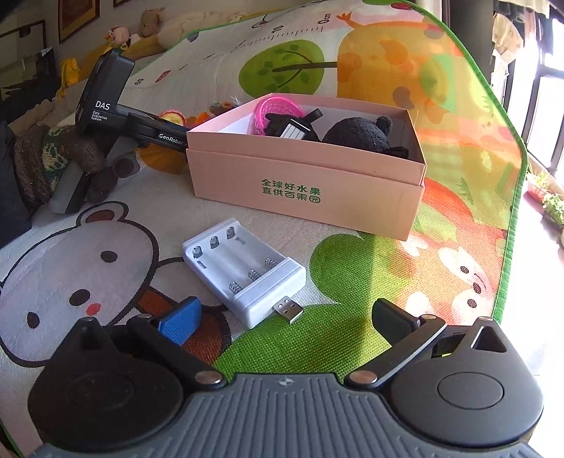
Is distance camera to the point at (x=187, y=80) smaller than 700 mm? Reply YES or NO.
YES.
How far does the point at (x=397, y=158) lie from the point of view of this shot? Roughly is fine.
161 mm.
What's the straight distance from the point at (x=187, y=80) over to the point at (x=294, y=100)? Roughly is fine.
332 mm.
